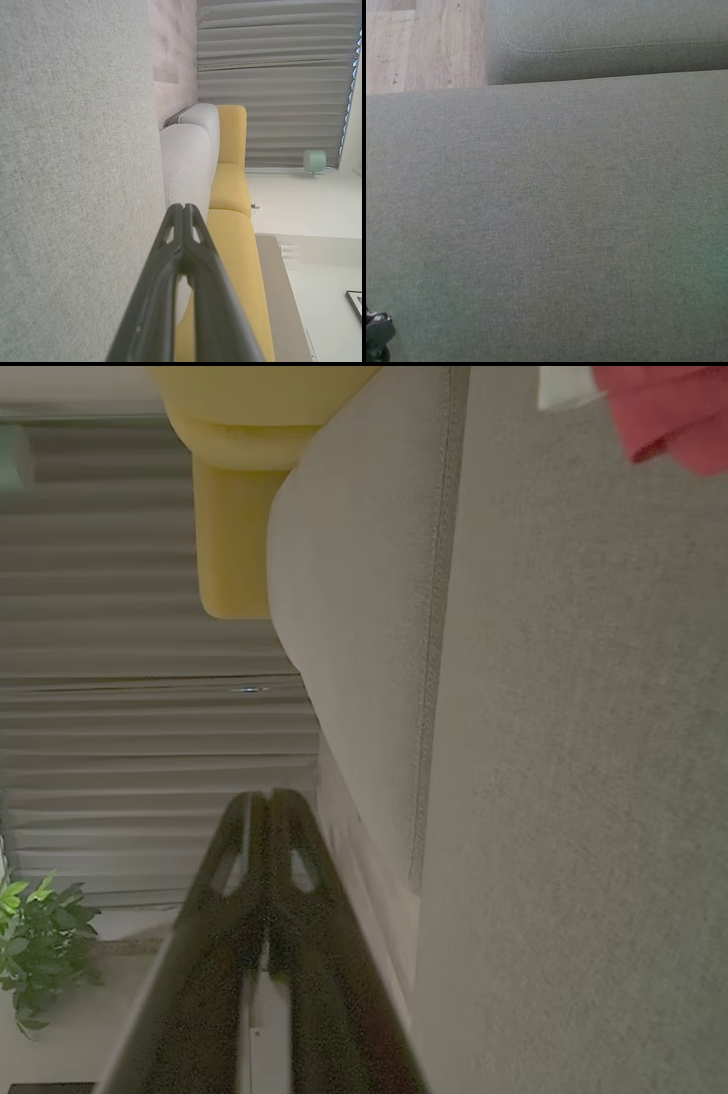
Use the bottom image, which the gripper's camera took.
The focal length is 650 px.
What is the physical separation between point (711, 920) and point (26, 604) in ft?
12.871

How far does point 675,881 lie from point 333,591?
717 mm

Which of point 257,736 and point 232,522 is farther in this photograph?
point 257,736

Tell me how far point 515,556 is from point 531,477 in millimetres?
31

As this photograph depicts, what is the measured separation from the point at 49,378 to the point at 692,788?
2.796m

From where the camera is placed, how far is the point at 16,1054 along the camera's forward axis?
9.510 ft

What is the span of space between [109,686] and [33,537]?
919 millimetres

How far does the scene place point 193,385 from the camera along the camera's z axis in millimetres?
1025

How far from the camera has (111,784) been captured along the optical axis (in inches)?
151.33

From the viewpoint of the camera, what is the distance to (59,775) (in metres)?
3.774

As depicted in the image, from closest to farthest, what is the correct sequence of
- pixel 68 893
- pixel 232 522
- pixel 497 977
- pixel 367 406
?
pixel 497 977 < pixel 367 406 < pixel 232 522 < pixel 68 893

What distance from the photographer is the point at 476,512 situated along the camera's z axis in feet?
1.146

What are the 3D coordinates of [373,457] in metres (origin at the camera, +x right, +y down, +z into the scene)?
(0.008, -0.272, 0.669)

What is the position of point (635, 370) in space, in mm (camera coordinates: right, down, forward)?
(50, -67, 131)

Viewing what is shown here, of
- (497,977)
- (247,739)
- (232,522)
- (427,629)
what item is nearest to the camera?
(497,977)

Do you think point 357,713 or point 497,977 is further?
point 357,713

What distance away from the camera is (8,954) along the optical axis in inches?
122.71

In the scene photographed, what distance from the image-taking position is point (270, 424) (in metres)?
1.439

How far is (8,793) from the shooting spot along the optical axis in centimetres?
375.6

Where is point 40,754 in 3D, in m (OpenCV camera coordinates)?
(-1.964, 0.144, 3.715)

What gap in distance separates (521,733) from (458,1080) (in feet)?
0.641

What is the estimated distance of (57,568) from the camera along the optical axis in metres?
3.447

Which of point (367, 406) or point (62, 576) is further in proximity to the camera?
point (62, 576)
